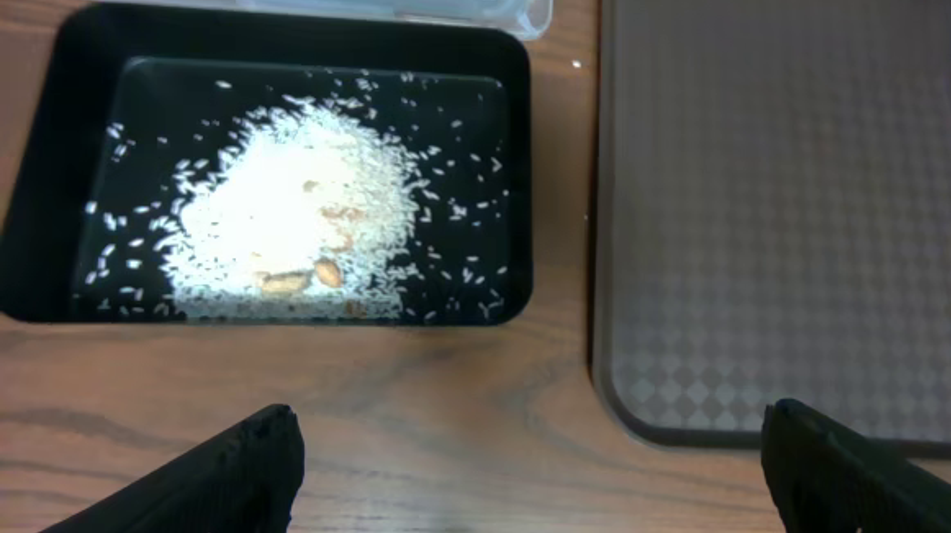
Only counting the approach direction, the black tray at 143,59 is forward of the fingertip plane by 284 mm.
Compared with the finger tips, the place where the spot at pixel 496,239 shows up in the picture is higher.
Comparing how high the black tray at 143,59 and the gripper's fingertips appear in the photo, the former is higher.
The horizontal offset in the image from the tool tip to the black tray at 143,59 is 248 mm left.
